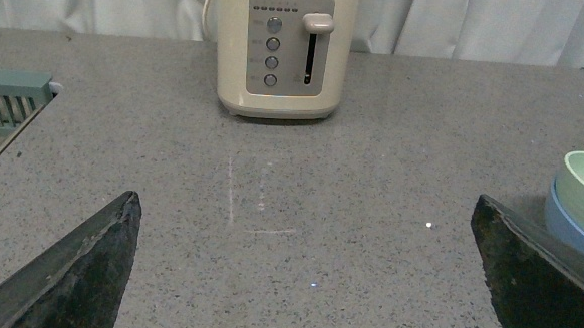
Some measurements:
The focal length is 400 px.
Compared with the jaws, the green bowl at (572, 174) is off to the right.
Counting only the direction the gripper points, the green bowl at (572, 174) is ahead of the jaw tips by 0.18 m.
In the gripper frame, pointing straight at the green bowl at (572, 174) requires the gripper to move down.
